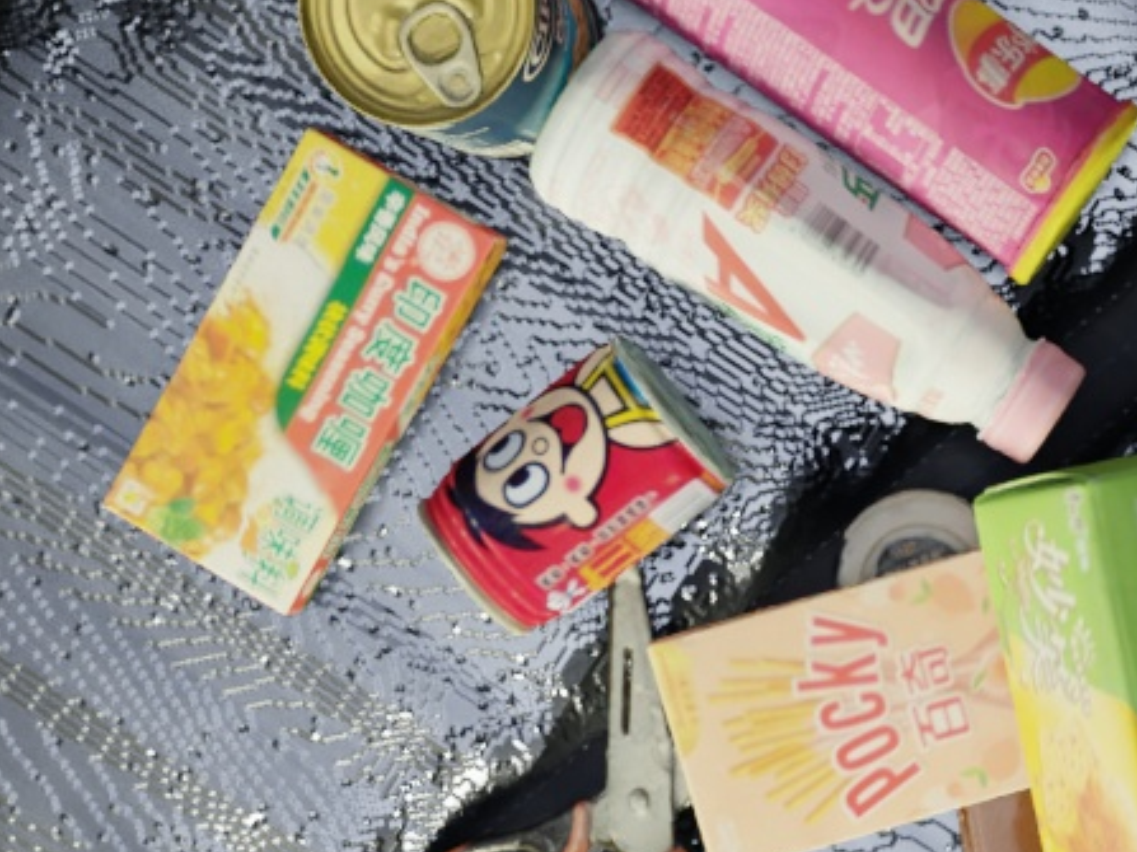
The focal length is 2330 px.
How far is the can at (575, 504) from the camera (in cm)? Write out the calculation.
Endpoints: (462, 582), (688, 405)
True size ≈ 10.0 cm
Size in the image = √((688 − 462)² + (582 − 405)²) = 287 px
Distance from the camera = focal length × true size / size in the image = 2330 × 10.0 / 287 = 81.2 cm
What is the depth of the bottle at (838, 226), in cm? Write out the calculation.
Endpoints: (556, 97), (1061, 418)
True size ≈ 20.5 cm
Size in the image = √((1061 − 556)² + (418 − 97)²) = 598 px
Distance from the camera = focal length × true size / size in the image = 2330 × 20.5 / 598 = 79.9 cm
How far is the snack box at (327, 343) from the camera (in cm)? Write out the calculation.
Endpoints: (410, 184), (196, 563)
True size ≈ 15.5 cm
Size in the image = √((410 − 196)² + (563 − 184)²) = 435 px
Distance from the camera = focal length × true size / size in the image = 2330 × 15.5 / 435 = 83.0 cm
